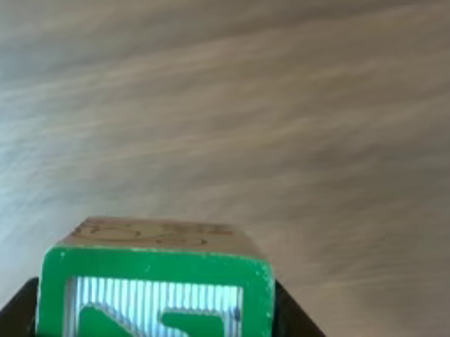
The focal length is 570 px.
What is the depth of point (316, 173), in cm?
15.4
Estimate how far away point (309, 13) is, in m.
0.157
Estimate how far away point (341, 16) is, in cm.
15.5
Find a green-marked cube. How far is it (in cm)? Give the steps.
Position in the image: (156, 284)
Edge pixels: (37, 316), (272, 316)
Apparent size = 272 − 37 = 235 px
Physical size ≈ 3.2 cm
Depth = focal length × physical size / apparent size = 570 × 3.2 / 235 = 7.8 cm
